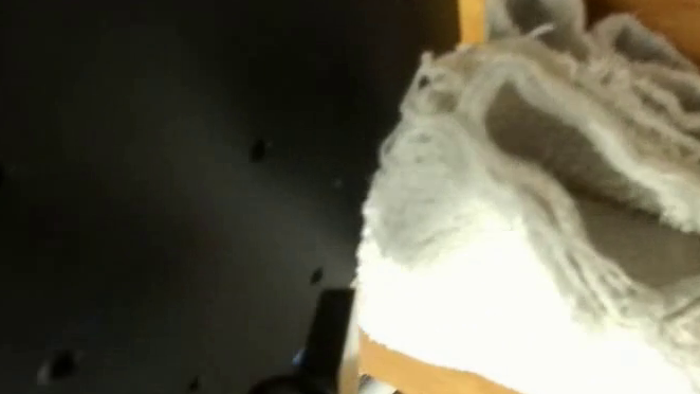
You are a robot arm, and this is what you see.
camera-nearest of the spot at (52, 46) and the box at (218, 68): the spot at (52, 46)
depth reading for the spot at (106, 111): 0.119 m
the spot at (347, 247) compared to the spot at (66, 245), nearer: the spot at (66, 245)
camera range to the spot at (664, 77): 0.153 m
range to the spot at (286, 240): 0.172 m
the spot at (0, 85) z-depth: 0.104 m
